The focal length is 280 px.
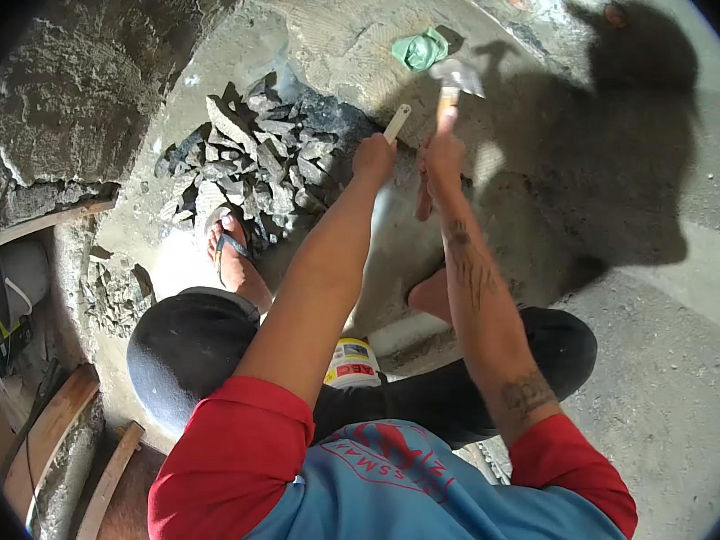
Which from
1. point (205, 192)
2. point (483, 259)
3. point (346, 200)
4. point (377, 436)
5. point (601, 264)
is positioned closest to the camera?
point (377, 436)

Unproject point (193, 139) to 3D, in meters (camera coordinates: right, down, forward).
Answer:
(-0.380, -0.298, 0.494)

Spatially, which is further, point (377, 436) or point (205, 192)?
point (205, 192)

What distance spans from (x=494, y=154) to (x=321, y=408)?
0.688 m

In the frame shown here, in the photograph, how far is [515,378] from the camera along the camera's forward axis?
0.249 meters

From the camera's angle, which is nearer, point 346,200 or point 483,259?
point 483,259

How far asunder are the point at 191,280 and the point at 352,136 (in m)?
0.524

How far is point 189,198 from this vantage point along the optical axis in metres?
0.570

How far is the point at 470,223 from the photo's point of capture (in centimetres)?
35.1

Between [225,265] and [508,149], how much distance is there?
0.747 metres

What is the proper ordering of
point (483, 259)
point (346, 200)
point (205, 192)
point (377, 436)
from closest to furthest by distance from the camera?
point (377, 436)
point (483, 259)
point (346, 200)
point (205, 192)

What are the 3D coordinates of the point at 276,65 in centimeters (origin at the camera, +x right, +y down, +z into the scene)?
(-19.7, -47.8, 49.5)

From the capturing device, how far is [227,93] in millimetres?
494

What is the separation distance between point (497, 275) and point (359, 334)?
479 mm

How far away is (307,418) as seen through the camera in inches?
7.35

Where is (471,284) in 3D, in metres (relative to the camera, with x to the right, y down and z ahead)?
(0.140, 0.018, 0.328)

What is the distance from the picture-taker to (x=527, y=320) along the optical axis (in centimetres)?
35.4

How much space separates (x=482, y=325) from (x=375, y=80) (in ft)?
1.798

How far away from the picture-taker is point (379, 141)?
1.598ft

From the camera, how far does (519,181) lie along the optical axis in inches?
25.58

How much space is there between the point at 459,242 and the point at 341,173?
363 millimetres

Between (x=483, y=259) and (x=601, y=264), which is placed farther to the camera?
(x=601, y=264)

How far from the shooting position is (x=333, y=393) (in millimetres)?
428
